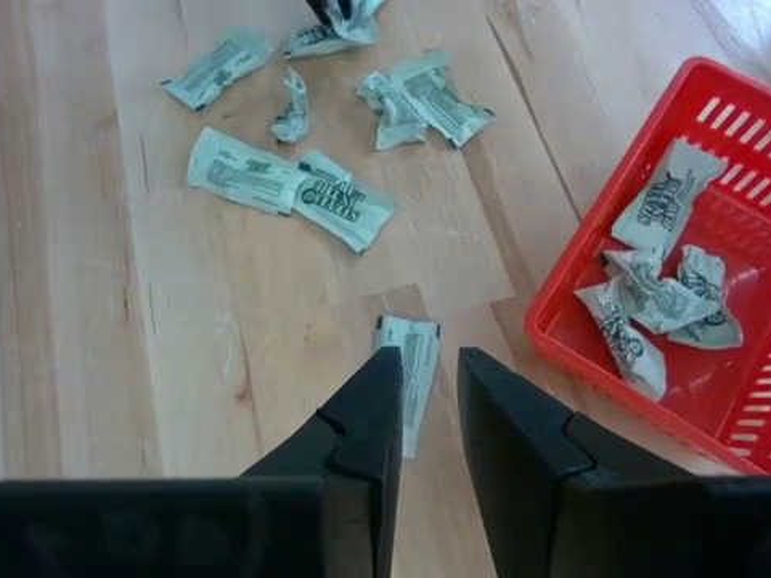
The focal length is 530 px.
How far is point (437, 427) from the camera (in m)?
0.232
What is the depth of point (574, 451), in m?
0.066
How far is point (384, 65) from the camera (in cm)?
29.8
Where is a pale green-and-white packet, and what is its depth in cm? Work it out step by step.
Position in the image: (252, 177)
Opposite edges: (234, 201), (254, 150)
Size in pixels = sqrt((254 - 234)^2 + (201 - 150)^2) = 55 px
Real size ≈ 3.0 cm
Distance from the camera = focal length * real size / size in pixels = 530 * 3.0 / 55 = 28.9 cm
